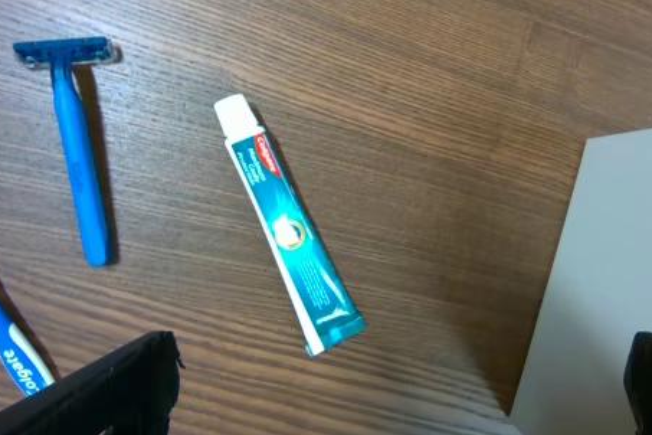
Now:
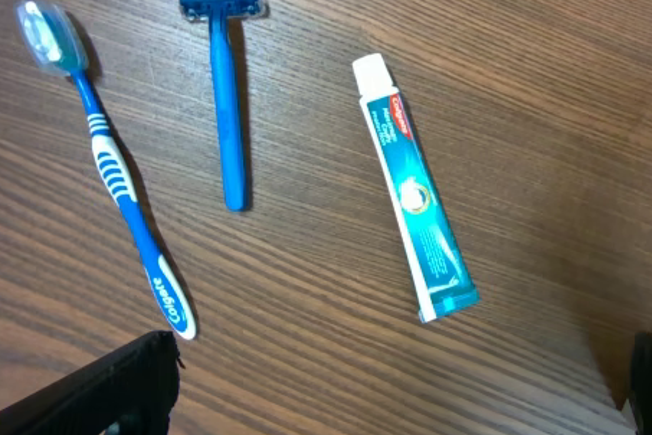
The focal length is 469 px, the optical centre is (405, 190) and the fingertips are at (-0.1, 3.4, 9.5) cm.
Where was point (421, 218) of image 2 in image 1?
[298, 253]
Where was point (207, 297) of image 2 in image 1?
[74, 362]
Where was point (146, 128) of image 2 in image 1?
out of view
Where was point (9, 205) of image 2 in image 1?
out of view
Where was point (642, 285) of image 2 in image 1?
[515, 292]
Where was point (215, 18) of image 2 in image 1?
[57, 64]
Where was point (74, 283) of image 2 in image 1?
out of view
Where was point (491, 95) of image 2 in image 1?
[359, 127]
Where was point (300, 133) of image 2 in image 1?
[166, 178]
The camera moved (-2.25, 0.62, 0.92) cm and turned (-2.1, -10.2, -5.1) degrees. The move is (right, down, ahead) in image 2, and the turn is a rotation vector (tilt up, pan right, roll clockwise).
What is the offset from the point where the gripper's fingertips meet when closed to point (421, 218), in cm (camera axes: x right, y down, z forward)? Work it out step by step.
Match in image 1: (298, 253)
Lens distortion: small
Corrected for the turn = (298, 253) rotated by (2.1, 10.2, 5.1) degrees = (379, 228)
Parallax in x = 379 - 421 = -42 px
Pixels from centre = 379 - 405 = -26 px
Depth = (focal length · move right - pixels from centre · move ahead) / parallax = (469 · (-2.25) - (-26) · 0.92) / (-42) = (-1055.25 - (-23.92)) / (-42) = -1031.33 / (-42) = 24.6 cm
Right of the camera = (x - centre x) · depth / focal length = (421 - 405) · 24.6 / 469 = 0.8 cm
Down from the camera = (y - centre y) · depth / focal length = (218 - 190) · 24.6 / 469 = 1.5 cm
Offset = (right, down, depth) - fingertips = (0.8, 1.5, 24.6) - (-0.1, 3.4, 9.5) = (0.9, -1.9, 15.1) cm
Is that point where the fingertips would close? no
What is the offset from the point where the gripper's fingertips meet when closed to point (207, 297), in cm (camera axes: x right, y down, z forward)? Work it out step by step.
Match in image 1: (74, 362)
Lens distortion: small, but the parallax is too slight for a reliable depth
Estimated depth ≈ 25.6 cm
Right of the camera = (x - centre x) · depth / focal length = (207 - 405) · 25.6 / 469 = -10.8 cm
Down from the camera = (y - centre y) · depth / focal length = (297 - 190) · 25.6 / 469 = 5.8 cm
Offset = (right, down, depth) - fingertips = (-10.8, 5.8, 25.6) - (-0.1, 3.4, 9.5) = (-10.7, 2.4, 16.1) cm
Is that point where the fingertips would close? no
